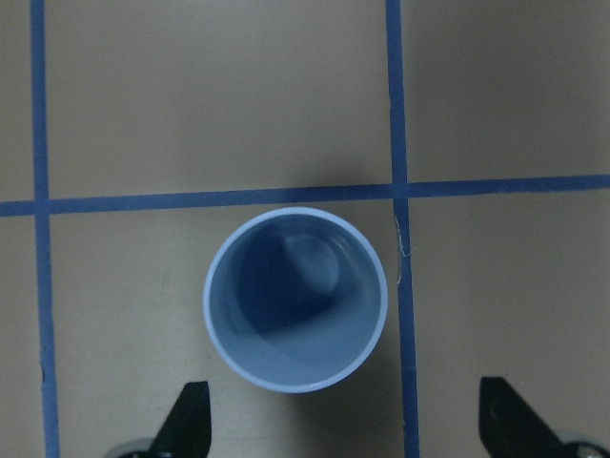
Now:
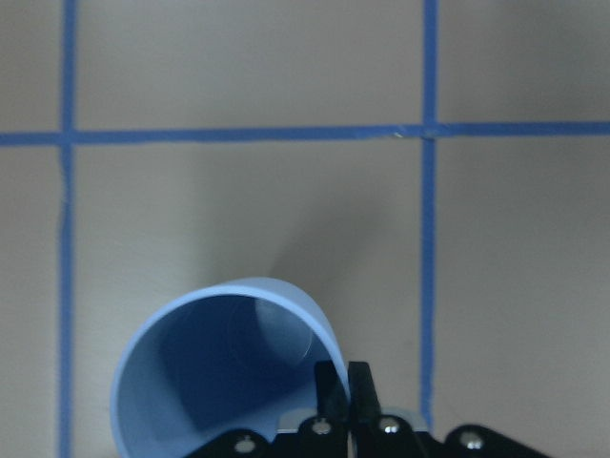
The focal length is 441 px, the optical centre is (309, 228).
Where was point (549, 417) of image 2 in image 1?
out of view
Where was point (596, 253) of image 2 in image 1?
out of view
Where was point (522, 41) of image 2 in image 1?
out of view
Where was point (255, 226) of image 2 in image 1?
out of view
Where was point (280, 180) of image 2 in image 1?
out of view
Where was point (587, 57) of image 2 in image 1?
out of view
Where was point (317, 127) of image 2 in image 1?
out of view
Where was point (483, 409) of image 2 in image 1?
out of view
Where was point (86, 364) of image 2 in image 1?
hidden
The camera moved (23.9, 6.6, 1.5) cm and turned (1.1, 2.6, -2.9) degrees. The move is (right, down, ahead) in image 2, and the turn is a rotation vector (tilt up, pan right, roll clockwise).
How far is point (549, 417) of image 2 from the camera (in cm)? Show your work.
Same point in image 1: out of view, so can't triangulate
Depth ≈ 28.6 cm
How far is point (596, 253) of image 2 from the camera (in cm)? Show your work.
Same point in image 1: out of view, so can't triangulate
Depth ≈ 28.6 cm
